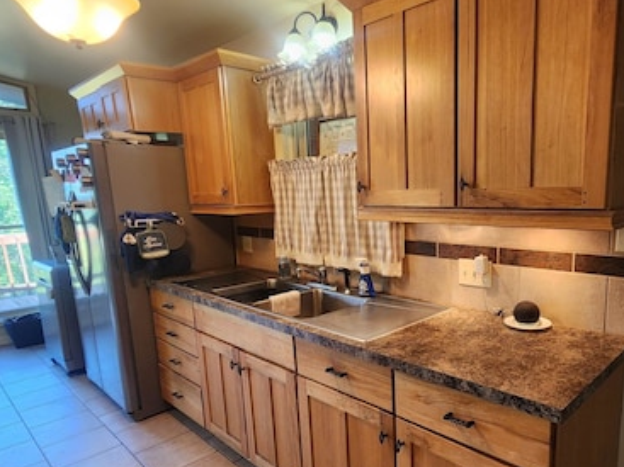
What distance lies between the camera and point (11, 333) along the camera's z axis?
4.79 m

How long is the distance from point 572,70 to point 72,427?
130 inches

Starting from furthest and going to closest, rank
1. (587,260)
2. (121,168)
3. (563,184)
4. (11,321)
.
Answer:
(11,321)
(121,168)
(587,260)
(563,184)

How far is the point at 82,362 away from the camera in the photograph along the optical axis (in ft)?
12.9

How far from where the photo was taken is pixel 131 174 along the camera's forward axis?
289 cm

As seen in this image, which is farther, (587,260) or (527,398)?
(587,260)

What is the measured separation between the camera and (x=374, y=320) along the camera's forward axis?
1.82m

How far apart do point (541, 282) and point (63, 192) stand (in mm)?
3224

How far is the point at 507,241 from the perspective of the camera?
1.65 meters

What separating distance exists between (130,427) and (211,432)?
0.65 m

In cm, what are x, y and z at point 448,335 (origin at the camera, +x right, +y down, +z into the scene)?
(49, 37, 151)

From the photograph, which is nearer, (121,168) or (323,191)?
(323,191)

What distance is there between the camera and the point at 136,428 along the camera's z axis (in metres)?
2.88

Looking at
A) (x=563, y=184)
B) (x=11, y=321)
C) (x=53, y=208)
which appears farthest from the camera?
(x=11, y=321)

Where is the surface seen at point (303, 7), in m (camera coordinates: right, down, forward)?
(-0.01, -1.16, 2.50)

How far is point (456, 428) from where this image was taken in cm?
120

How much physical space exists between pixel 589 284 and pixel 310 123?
1705 millimetres

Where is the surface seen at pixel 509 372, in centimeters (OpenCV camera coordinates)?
(56, 39, 115)

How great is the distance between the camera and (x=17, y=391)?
12.1 ft

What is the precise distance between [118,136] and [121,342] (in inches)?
47.7

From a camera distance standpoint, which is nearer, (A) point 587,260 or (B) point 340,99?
(A) point 587,260

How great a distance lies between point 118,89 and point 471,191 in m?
2.44

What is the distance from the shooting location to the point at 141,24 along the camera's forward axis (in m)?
3.05
